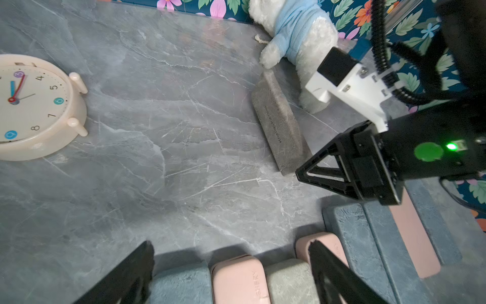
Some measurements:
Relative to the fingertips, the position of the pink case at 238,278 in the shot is lower.
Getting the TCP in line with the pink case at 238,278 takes 4mm to the right and 131mm down.
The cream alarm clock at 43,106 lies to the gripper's left.
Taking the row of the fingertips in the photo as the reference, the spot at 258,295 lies below it.
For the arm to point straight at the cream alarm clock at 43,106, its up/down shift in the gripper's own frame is 41mm up.
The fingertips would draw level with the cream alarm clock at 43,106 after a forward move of 152mm.
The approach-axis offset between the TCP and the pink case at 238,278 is 57mm.
